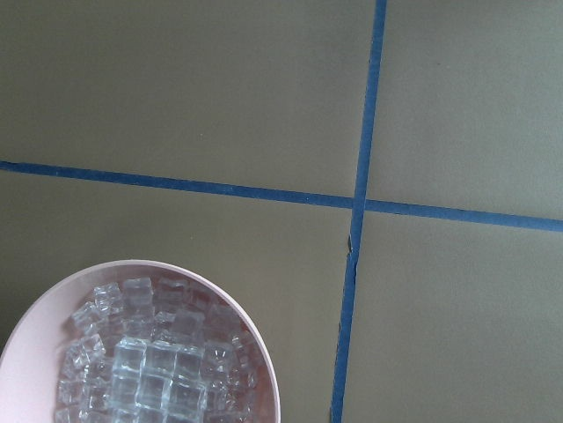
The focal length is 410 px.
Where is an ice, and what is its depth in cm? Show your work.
Location: (186, 401)
Endpoints: (169, 400), (205, 400)
Apparent size = 205 - 169 = 36 px
Real size ≈ 2.8 cm
Depth = focal length · real size / apparent size = 410 · 2.8 / 36 = 31.9 cm
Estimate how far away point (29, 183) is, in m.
0.397
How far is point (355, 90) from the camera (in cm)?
37.6
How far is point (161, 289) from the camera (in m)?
0.328
